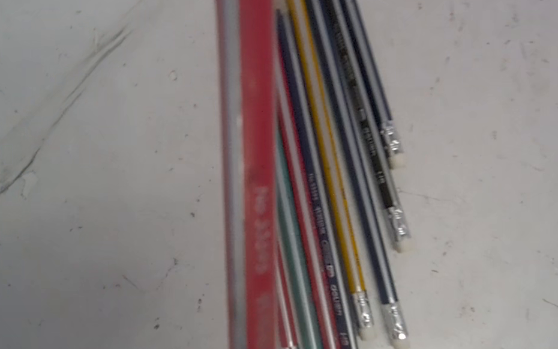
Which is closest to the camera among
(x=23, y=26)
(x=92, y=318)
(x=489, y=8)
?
(x=92, y=318)

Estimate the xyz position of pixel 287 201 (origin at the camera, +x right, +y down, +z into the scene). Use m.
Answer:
(0.003, 0.012, 0.177)

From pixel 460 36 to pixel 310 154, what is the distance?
0.091 m

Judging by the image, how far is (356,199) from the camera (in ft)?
0.596

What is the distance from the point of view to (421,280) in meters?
0.180

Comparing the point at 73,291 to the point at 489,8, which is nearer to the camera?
the point at 73,291

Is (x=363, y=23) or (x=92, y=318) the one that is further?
(x=363, y=23)

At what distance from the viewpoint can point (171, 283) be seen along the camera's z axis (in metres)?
0.170

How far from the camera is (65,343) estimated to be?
0.161m

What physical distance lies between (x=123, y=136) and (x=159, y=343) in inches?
3.40

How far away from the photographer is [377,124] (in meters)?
0.186

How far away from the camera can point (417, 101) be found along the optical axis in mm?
196

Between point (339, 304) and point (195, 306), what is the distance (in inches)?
2.45

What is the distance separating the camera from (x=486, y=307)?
18.0cm

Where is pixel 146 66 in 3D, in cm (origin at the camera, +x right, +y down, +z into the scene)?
(-6.0, -4.4, 18.7)

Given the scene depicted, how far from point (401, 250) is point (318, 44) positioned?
9.5 cm

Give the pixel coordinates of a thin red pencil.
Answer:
(251, 138)

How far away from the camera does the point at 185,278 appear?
0.171m
